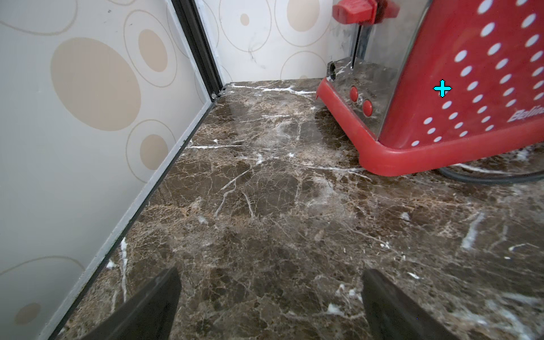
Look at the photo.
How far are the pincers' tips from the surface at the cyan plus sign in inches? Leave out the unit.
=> 6.6
